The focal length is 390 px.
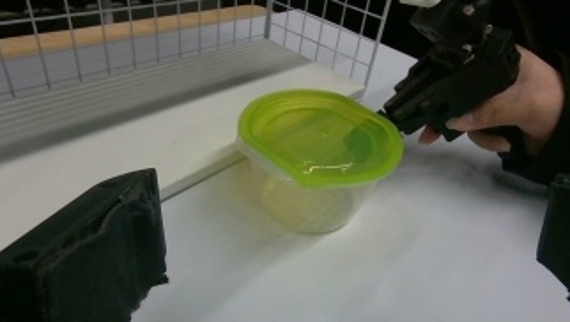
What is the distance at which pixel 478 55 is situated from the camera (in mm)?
255

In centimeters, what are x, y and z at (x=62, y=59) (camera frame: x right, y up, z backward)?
(-21.2, 9.8, -38.8)

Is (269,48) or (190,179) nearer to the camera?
(190,179)

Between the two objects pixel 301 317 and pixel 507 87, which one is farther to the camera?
pixel 507 87

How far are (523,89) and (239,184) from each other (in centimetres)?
21.8

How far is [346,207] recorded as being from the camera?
25.1cm

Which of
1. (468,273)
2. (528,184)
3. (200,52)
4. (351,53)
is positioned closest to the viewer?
(468,273)

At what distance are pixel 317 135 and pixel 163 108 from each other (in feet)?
0.455

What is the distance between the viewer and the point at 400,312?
218 mm

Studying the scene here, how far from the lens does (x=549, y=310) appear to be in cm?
23.1

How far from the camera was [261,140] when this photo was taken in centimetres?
24.7

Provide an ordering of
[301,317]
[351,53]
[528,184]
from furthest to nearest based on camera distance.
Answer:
[351,53] → [528,184] → [301,317]

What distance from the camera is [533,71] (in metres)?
0.266

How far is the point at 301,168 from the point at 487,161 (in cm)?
23.4

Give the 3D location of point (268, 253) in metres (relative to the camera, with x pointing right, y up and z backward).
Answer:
(-0.010, -0.058, -0.241)

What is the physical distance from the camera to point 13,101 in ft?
1.008

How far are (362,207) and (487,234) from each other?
0.099m

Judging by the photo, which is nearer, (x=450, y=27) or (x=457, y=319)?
(x=457, y=319)

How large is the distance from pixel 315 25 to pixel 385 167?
16.41 inches

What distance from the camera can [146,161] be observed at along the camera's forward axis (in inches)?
10.79

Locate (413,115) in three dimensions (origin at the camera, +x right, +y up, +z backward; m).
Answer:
(0.098, 0.034, -0.287)

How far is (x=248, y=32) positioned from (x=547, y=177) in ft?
1.318

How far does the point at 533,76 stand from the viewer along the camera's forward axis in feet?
0.870
